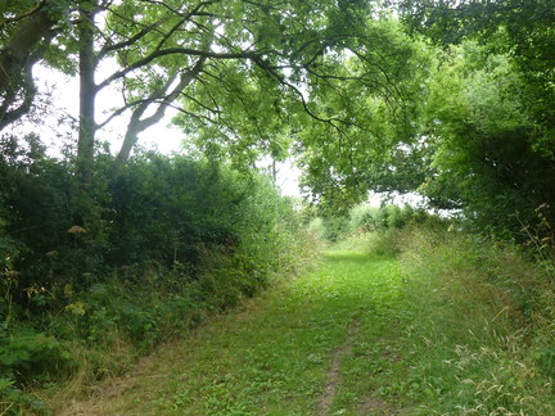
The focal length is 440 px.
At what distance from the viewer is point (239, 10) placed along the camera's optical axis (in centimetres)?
909

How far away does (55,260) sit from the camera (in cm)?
753

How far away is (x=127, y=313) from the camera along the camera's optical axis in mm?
7183

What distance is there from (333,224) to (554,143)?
22.5 m

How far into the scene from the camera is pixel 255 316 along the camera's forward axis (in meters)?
8.81

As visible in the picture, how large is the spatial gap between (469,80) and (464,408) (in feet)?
25.6

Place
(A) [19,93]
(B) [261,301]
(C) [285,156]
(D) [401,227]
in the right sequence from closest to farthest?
(A) [19,93] < (B) [261,301] < (C) [285,156] < (D) [401,227]

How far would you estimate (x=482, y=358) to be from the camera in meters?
4.15

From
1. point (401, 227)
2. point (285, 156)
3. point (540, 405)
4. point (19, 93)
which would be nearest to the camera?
point (540, 405)

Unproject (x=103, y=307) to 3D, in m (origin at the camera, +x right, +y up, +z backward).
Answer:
(-2.66, -1.55, -7.19)

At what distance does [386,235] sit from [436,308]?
44.3ft

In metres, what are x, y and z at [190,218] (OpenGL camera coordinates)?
(-2.01, -0.27, -10.81)

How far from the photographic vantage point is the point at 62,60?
9309 millimetres

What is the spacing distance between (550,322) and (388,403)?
5.99 ft

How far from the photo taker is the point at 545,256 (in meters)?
6.75

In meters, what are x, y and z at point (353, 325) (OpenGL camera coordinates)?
(1.38, -2.11, -7.79)

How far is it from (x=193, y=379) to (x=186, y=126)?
8.95 metres

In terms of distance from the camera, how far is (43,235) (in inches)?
294

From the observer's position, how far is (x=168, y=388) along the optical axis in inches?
214

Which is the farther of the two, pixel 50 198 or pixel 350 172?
pixel 350 172

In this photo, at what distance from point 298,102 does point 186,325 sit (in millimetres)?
5878

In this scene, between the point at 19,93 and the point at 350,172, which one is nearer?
the point at 19,93

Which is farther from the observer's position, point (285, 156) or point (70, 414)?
point (285, 156)
